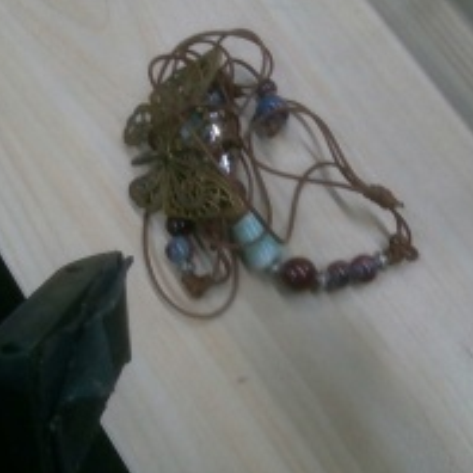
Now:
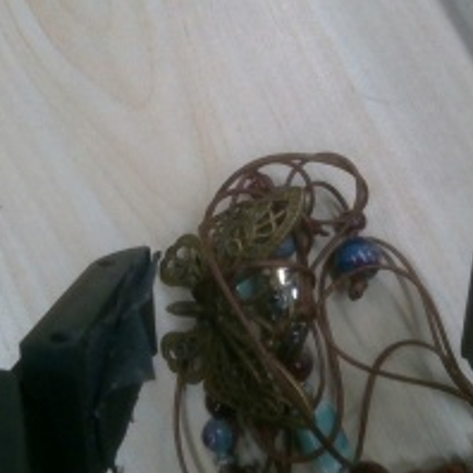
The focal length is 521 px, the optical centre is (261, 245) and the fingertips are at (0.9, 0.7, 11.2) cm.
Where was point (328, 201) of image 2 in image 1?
[246, 75]
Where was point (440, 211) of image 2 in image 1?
[333, 79]
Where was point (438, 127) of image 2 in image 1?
[325, 22]
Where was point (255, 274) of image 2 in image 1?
[191, 113]
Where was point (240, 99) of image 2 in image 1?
[174, 14]
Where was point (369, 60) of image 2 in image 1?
out of view
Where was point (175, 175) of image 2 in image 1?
[130, 72]
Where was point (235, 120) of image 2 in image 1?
[171, 29]
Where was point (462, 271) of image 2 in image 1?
[354, 117]
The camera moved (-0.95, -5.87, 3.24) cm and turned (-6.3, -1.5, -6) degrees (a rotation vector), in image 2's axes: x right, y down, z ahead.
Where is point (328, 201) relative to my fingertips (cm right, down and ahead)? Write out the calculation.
Match in image 1: (246, 75)
Lens distortion: small
Without the rotation = (246, 75) rotated by (6.3, 1.5, 6) degrees = (281, 9)
Parallax in y = 9 − 201 = -192 px
Pixels from centre = 9 − 245 = -236 px
Depth = (focal length × move down − pixels from centre × move ahead) ÷ parallax = (521 × (-5.87) − (-236) × 3.24) ÷ (-192) = (-3058.27 − (-764.64)) ÷ (-192) = -2293.63 ÷ (-192) = 11.9 cm
Right of the camera = (x − centre x) × depth ÷ focal length = (328 − 261) × 11.9 ÷ 521 = 1.5 cm
Down from the camera = (y − centre y) × depth ÷ focal length = (201 − 245) × 11.9 ÷ 521 = -1.0 cm
Offset = (right, down, depth) − fingertips = (1.5, -1.0, 11.9) − (0.9, 0.7, 11.2) = (0.6, -1.7, 0.7) cm
Between the fingers? maybe
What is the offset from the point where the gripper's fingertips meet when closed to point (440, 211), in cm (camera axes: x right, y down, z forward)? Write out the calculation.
Match in image 1: (333, 79)
Lens distortion: small
Without the rotation = (333, 79) rotated by (6.3, 1.5, 6) degrees = (371, 22)
Parallax in y = 22 − 211 = -189 px
Pixels from centre = 22 − 245 = -223 px
Depth = (focal length × move down − pixels from centre × move ahead) ÷ parallax = (521 × (-5.87) − (-223) × 3.24) ÷ (-189) = (-3058.27 − (-722.52)) ÷ (-189) = -2335.75 ÷ (-189) = 12.4 cm
Right of the camera = (x − centre x) × depth ÷ focal length = (440 − 261) × 12.4 ÷ 521 = 4.3 cm
Down from the camera = (y − centre y) × depth ÷ focal length = (211 − 245) × 12.4 ÷ 521 = -0.8 cm
Offset = (right, down, depth) − fingertips = (4.3, -0.8, 12.4) − (0.9, 0.7, 11.2) = (3.4, -1.5, 1.2) cm
Between the fingers? no
